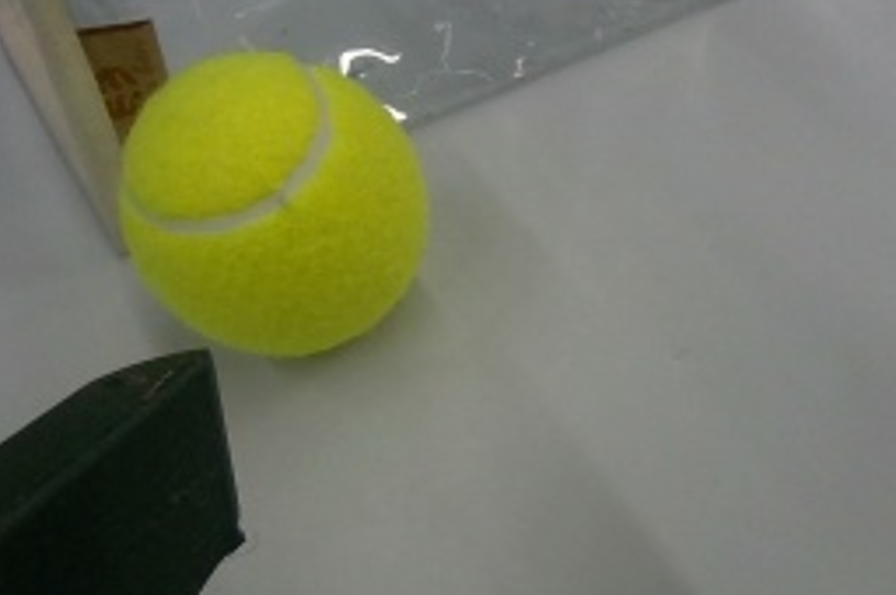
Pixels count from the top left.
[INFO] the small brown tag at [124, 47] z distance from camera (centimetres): 18
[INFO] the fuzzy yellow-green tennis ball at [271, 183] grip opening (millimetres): 62
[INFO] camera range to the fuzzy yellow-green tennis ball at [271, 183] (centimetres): 15
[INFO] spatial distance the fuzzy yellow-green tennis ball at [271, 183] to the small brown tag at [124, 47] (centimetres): 7
